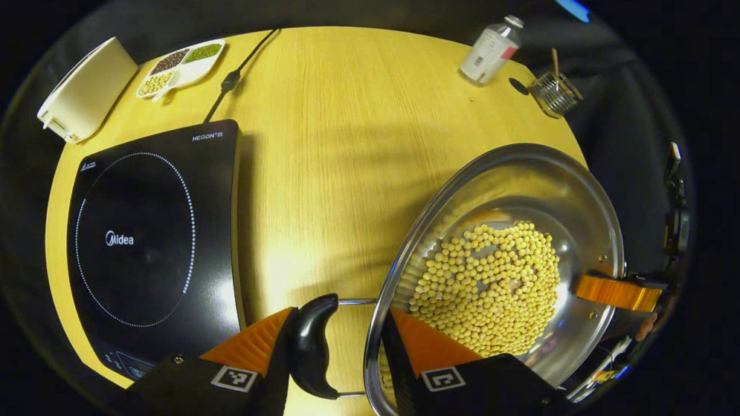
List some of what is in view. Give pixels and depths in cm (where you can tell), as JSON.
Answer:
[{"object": "wire basket", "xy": [554, 90]}, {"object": "bottle", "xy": [491, 50]}, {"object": "induction cooktop", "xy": [155, 239], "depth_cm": 14.6}, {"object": "black cord", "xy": [233, 75]}, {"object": "white box", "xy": [87, 90]}, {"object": "black side handle", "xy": [313, 343], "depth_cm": 10.8}]

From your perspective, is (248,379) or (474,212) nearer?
(248,379)

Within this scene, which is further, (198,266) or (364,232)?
(364,232)

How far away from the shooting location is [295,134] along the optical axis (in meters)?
0.237

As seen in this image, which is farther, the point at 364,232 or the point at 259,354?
the point at 364,232

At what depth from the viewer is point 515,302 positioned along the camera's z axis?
194 mm

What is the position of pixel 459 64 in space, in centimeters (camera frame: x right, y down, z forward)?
(17.3, -29.5, 33.5)

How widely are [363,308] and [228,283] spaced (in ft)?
0.401

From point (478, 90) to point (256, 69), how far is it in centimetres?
34.6

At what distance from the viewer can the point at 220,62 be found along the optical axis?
0.847 ft

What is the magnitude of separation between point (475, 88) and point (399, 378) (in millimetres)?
426

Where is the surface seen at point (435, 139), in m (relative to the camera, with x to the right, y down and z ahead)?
(0.080, -0.094, 0.269)

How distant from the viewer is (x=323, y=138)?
0.795 ft

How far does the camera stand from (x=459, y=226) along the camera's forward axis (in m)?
0.201

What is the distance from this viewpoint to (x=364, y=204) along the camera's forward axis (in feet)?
0.753

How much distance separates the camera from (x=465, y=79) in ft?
1.051

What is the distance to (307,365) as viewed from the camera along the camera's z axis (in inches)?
3.98

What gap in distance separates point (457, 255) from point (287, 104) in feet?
0.863
